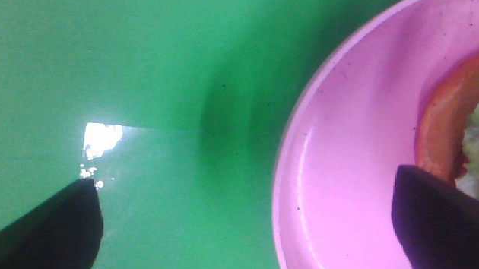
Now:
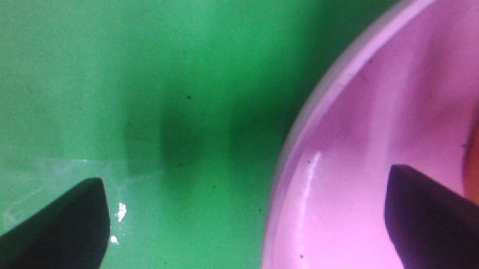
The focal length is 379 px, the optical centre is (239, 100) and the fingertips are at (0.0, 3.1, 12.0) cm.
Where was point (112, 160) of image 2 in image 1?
[166, 129]
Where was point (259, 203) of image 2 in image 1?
[268, 167]
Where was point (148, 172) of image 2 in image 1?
[190, 140]
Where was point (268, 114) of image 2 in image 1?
[278, 100]
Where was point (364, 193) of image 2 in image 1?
[343, 160]
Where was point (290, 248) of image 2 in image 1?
[290, 201]
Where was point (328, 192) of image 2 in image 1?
[319, 159]
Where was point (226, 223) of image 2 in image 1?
[243, 182]
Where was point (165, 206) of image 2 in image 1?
[199, 167]
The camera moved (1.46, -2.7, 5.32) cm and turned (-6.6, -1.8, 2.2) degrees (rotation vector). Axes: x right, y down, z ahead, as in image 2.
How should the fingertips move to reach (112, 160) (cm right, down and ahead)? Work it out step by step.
In image 1: (166, 129)
Lens distortion: small
Corrected for the turn = (166, 129) rotated by (6.6, 1.8, -2.2) degrees = (179, 88)
Shift in y = 88 - 160 = -72 px
Pixels from centre = 88 - 100 = -12 px
Depth = (focal length * move down - pixels from centre * move ahead) / shift = (379 * (-2.7) - (-12) * 5.32) / (-72) = (-1023.3 - (-63.84)) / (-72) = -959.46 / (-72) = 13.3 cm
Right of the camera = (x - centre x) * depth / focal length = (112 - 239) * 13.3 / 379 = -4.5 cm
Down from the camera = (y - centre y) * depth / focal length = (160 - 100) * 13.3 / 379 = 2.1 cm
From the fingertips = (right, down, depth) - fingertips = (-4.5, 2.1, 13.3) - (0.0, 3.1, 12.0) = (-4.5, -1.0, 1.3) cm
Between the fingers? no
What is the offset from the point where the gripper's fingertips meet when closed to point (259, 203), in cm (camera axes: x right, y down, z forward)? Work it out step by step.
In image 1: (268, 167)
Lens distortion: small
Corrected for the turn = (268, 167) rotated by (6.6, 1.8, -2.2) degrees = (281, 121)
Shift in y = 121 - 203 = -82 px
Pixels from centre = 121 - 100 = 21 px
Depth = (focal length * move down - pixels from centre * move ahead) / shift = (379 * (-2.7) - 21 * 5.32) / (-82) = (-1023.3 - 111.72) / (-82) = -1135.02 / (-82) = 13.8 cm
Right of the camera = (x - centre x) * depth / focal length = (259 - 239) * 13.8 / 379 = 0.7 cm
Down from the camera = (y - centre y) * depth / focal length = (203 - 100) * 13.8 / 379 = 3.8 cm
From the fingertips = (right, down, depth) - fingertips = (0.7, 3.8, 13.8) - (0.0, 3.1, 12.0) = (0.7, 0.7, 1.8) cm
Between the fingers? maybe
